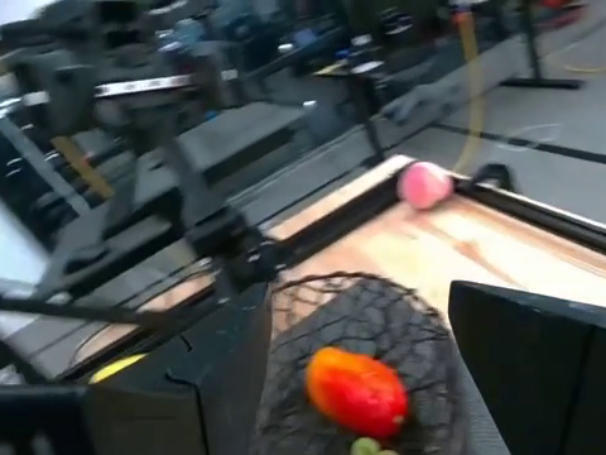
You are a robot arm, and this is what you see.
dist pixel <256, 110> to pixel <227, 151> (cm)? Roughly 29.6 centimeters
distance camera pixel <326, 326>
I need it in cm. Roughly 54.5 centimeters
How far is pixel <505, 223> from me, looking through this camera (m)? Roughly 0.556 meters
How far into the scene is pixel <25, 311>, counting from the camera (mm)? Roughly 607 millimeters
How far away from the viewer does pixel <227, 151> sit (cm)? Roughly 103.7 centimeters
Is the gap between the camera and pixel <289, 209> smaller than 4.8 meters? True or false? True
